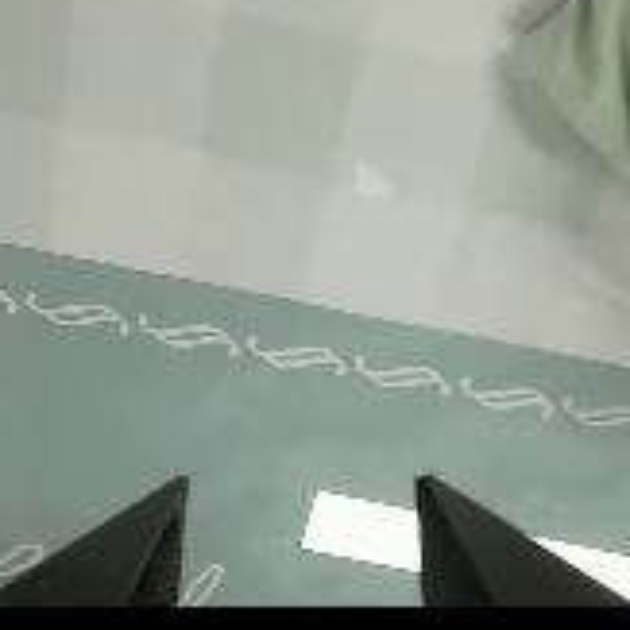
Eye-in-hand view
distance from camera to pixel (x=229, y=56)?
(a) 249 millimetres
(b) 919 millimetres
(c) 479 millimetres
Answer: (a)
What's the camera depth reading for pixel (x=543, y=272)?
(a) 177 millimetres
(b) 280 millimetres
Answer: (b)
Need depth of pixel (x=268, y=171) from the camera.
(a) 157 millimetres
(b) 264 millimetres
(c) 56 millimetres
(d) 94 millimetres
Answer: (b)
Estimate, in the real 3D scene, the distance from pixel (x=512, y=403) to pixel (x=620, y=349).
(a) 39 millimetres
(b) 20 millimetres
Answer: (a)
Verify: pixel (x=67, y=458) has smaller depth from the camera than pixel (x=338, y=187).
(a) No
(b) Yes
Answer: (a)
